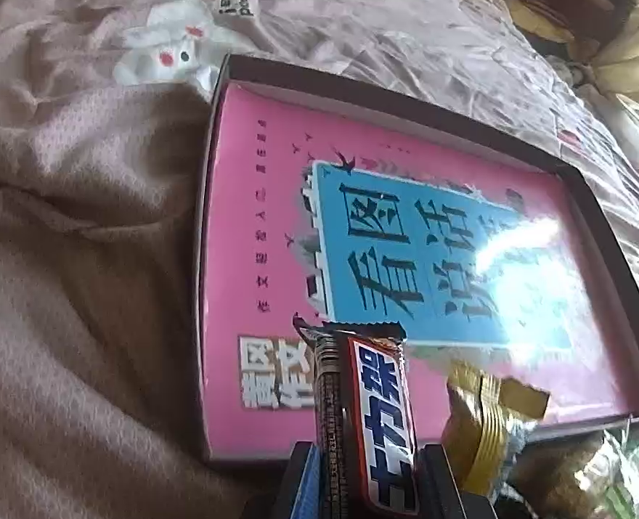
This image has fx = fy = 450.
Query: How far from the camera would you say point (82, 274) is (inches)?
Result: About 6.8in from the camera.
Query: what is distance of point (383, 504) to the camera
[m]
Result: Its depth is about 0.103m.
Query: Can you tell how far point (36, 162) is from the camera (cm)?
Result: 15.9cm.
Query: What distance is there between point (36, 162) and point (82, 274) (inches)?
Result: I'd say 2.1in.
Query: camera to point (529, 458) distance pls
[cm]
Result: Roughly 18.4cm.
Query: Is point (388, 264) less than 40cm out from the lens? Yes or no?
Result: Yes
